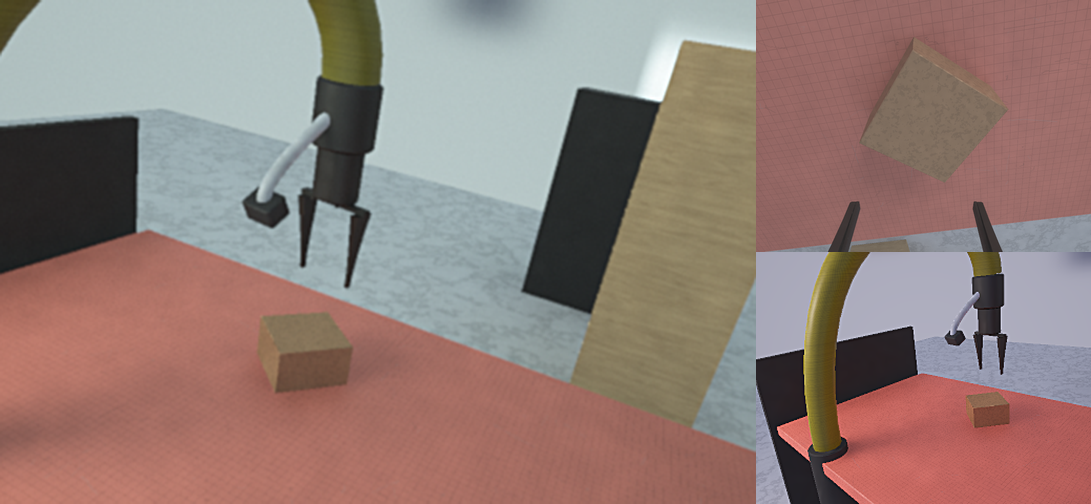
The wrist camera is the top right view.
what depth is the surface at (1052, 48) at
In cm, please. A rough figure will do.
Around 22 centimetres.

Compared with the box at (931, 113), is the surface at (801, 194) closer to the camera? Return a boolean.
False

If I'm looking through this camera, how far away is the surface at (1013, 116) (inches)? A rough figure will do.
Around 10 inches.

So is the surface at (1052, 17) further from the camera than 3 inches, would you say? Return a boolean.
True

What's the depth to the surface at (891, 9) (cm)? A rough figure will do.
Around 20 centimetres.

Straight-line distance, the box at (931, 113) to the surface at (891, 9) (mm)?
Around 97 millimetres.

